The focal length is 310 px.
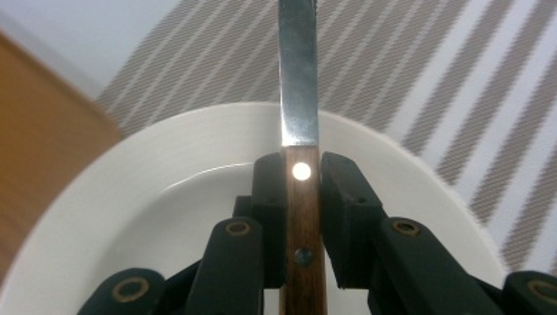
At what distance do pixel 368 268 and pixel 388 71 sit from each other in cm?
13.7

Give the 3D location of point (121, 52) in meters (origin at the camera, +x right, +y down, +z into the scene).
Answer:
(-0.098, -0.066, 0.192)

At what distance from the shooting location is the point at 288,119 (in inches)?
3.71

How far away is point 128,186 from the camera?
0.451 ft

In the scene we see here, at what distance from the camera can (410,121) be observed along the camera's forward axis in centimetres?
17.2

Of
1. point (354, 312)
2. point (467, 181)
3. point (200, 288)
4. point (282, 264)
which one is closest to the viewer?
point (200, 288)

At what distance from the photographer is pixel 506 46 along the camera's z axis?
182mm

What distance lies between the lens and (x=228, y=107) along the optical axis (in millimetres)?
141

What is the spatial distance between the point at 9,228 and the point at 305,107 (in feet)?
0.580

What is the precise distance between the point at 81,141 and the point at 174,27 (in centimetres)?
8.9

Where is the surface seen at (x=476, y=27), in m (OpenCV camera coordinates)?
(0.118, -0.077, 0.186)

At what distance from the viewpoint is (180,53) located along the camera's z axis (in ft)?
0.623

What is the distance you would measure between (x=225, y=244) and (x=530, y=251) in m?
0.164

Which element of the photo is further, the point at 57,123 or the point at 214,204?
the point at 57,123

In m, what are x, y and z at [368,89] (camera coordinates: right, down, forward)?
(0.051, -0.039, 0.178)

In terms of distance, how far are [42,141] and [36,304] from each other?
9.3 centimetres

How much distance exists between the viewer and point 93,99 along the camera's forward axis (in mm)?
184

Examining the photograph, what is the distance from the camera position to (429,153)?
167 mm

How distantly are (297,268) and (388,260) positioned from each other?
0.029 meters

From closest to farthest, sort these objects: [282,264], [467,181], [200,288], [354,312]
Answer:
[200,288] < [282,264] < [354,312] < [467,181]

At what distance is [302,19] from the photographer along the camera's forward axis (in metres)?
0.095

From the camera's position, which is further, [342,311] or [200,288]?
[342,311]

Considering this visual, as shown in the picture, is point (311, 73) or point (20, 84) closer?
point (311, 73)
